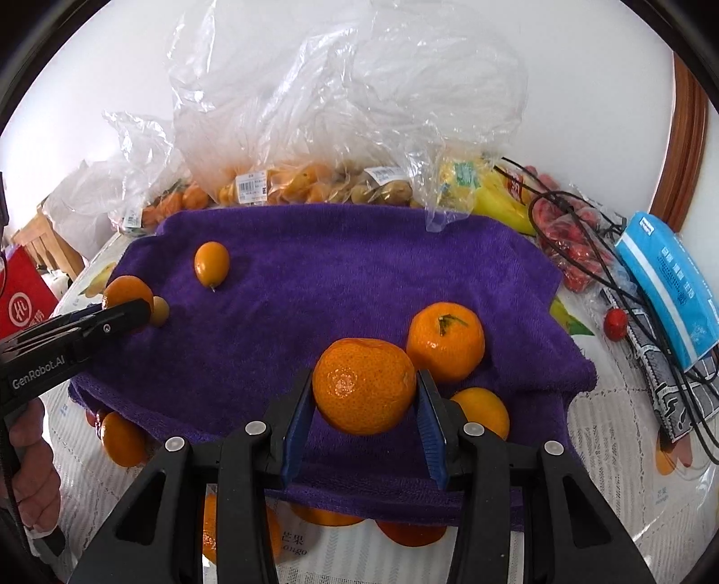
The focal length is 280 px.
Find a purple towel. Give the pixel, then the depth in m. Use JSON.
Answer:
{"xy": [337, 270], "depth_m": 0.220}

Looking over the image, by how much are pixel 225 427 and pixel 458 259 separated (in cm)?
20.6

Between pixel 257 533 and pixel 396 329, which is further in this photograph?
pixel 396 329

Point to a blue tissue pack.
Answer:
[665, 279]

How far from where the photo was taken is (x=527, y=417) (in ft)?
0.367

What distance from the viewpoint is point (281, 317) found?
189 mm

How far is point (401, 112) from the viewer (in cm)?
17.9

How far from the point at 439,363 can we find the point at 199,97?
21.1cm

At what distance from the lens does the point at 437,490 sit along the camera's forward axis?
0.281 feet

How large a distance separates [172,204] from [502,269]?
39.9 cm

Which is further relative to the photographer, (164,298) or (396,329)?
(164,298)

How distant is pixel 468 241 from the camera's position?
0.700 feet

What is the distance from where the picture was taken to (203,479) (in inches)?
2.44

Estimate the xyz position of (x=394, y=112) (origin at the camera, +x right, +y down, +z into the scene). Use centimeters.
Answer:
(2.3, -15.4, 18.1)

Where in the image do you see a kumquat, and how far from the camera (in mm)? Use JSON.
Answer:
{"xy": [211, 264], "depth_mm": 199}

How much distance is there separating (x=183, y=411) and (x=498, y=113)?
11.29 inches

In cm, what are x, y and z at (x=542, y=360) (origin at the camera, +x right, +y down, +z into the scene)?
(9.1, 2.8, 12.0)

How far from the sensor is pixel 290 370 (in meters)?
0.160

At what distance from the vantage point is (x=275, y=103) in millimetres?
196

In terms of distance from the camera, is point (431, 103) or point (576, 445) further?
point (431, 103)

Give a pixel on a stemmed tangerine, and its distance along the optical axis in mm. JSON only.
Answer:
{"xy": [446, 342], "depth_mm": 130}
